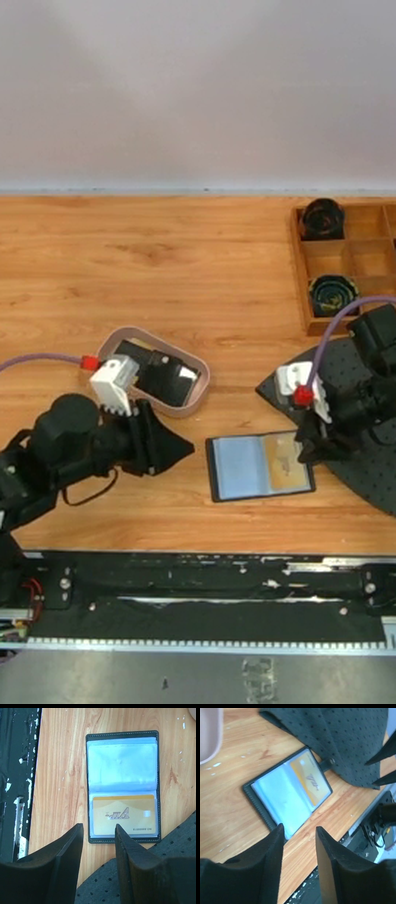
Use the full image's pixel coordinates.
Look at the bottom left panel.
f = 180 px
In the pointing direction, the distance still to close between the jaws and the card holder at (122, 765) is 4.7 in.
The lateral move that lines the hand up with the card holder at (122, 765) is 1.2 in right.
